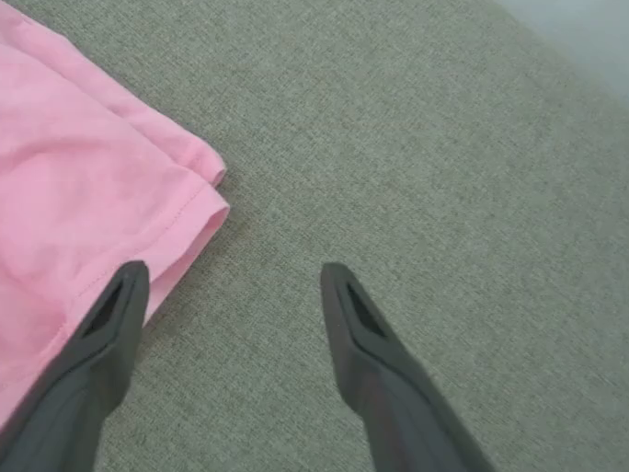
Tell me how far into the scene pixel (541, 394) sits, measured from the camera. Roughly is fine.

Close to 24 centimeters.

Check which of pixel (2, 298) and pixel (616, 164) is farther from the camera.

It's pixel (616, 164).

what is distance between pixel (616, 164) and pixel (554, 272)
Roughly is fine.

~10 centimeters

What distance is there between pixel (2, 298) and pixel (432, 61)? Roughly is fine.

My estimate is 25 centimeters.

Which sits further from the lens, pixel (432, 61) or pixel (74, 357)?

Pixel (432, 61) is more distant.

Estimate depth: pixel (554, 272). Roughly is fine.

Approximately 26 centimeters.

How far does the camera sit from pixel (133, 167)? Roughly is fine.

18 centimeters.

